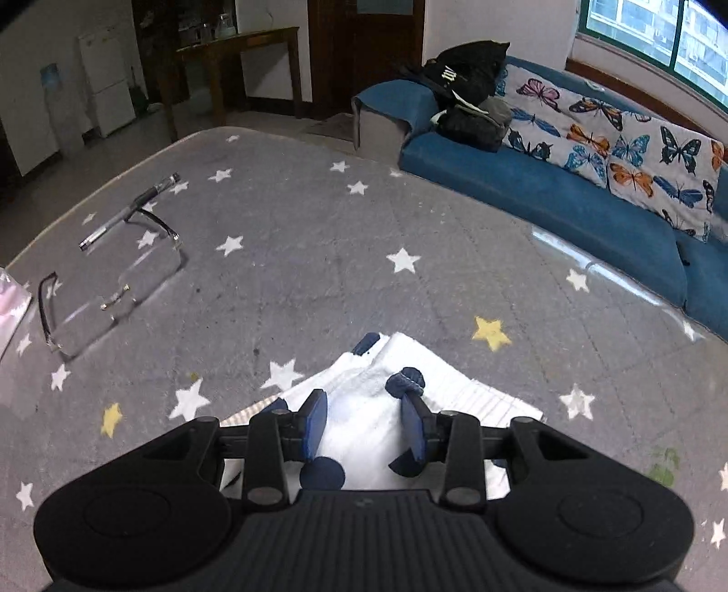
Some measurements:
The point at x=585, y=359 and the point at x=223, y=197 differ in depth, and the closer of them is the point at x=585, y=359.
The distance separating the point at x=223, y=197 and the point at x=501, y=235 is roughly 265 mm.
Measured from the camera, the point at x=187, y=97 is 3137 mm away.
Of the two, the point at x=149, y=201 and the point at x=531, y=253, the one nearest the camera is the point at x=531, y=253.
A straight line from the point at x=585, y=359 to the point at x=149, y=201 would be 437 mm long.
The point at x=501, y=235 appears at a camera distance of 267 mm.
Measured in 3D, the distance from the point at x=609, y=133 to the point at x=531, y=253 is 1365 mm.
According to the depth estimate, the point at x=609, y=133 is 986 mm from the camera.
